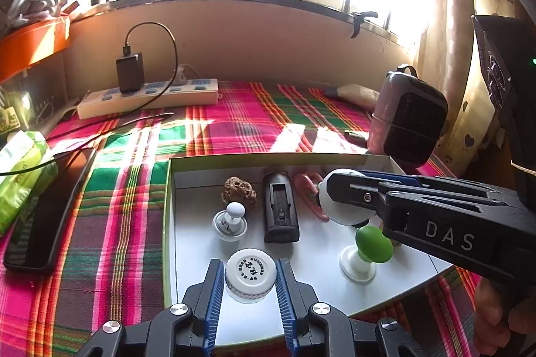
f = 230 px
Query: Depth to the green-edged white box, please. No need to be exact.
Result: approximately 16 centimeters
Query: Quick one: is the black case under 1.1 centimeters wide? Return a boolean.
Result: false
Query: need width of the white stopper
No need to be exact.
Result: approximately 2 centimeters
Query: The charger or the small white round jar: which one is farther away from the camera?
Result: the charger
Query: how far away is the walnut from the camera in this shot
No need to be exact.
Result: approximately 17 centimeters
